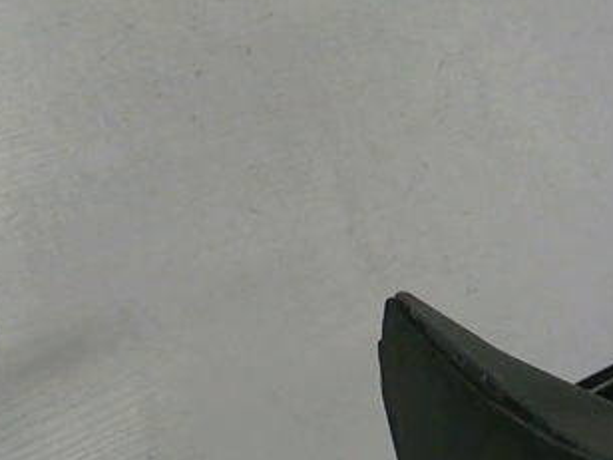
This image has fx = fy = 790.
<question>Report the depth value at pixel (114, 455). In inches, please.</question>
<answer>11.7</answer>
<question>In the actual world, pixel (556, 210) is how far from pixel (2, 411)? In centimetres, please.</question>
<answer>27.1</answer>
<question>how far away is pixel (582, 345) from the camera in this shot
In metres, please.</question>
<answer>0.396</answer>
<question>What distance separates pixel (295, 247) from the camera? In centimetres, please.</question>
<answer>33.7</answer>
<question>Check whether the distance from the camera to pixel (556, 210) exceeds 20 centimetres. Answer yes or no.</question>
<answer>yes</answer>
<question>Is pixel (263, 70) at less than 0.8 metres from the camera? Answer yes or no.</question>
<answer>yes</answer>
